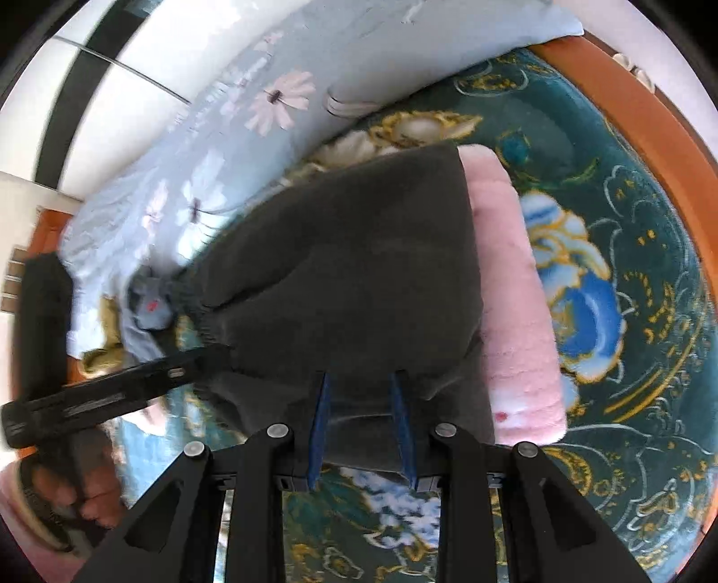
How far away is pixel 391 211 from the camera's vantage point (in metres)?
0.144

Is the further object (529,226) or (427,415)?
(529,226)

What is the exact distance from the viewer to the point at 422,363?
0.419 feet

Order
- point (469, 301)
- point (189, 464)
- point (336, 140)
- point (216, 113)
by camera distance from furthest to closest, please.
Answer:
1. point (216, 113)
2. point (336, 140)
3. point (469, 301)
4. point (189, 464)

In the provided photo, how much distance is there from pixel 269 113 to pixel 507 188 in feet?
1.072

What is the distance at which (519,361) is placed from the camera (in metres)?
0.137

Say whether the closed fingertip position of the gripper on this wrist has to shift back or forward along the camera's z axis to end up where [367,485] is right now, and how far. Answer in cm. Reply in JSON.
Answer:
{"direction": "forward", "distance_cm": 9.6}

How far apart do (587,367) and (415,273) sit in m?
0.160

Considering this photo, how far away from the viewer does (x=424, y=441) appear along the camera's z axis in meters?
0.074

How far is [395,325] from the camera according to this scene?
134mm

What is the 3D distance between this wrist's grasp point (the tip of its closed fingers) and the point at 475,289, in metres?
0.075

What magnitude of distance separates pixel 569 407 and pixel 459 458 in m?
0.168

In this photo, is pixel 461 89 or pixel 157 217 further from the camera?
pixel 157 217

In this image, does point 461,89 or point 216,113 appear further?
point 216,113

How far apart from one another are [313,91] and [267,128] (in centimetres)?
8.1

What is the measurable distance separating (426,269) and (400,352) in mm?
43

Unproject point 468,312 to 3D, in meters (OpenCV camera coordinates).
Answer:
(0.056, 0.004, 0.130)

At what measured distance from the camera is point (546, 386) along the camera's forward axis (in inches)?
5.11

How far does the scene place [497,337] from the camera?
14.3cm

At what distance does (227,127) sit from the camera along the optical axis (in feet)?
1.210

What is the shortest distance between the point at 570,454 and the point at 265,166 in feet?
1.507

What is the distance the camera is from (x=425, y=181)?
13.9 cm

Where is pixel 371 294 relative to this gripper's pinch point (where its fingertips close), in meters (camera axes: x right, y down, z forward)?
(0.007, -0.042, 0.012)

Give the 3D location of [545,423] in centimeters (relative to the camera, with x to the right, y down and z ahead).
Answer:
(11.6, 7.2, 12.8)

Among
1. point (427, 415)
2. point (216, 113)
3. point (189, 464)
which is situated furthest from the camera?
point (216, 113)

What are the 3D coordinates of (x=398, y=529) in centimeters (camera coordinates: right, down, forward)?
(4.1, 21.7, 20.0)

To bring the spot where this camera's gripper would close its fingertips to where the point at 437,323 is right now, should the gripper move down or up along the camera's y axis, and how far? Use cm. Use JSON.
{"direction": "up", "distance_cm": 2.8}
